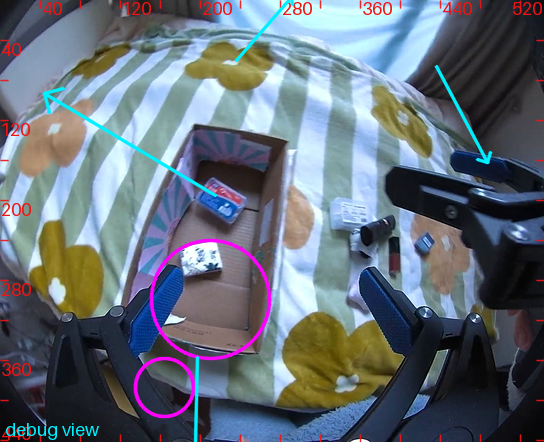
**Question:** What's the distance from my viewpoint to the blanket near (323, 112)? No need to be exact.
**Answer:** 0.52 m

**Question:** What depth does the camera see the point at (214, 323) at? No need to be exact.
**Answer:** 0.31 m

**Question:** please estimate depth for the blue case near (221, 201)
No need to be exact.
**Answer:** 0.38 m

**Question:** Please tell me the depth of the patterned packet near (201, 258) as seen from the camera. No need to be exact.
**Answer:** 0.33 m

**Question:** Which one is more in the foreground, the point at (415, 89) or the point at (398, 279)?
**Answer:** the point at (398, 279)

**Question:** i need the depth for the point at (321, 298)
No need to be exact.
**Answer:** 0.35 m

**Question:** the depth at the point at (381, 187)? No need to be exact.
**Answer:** 0.49 m

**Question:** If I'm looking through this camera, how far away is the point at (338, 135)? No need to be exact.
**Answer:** 0.51 m

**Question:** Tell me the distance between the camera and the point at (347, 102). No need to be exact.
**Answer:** 0.55 m

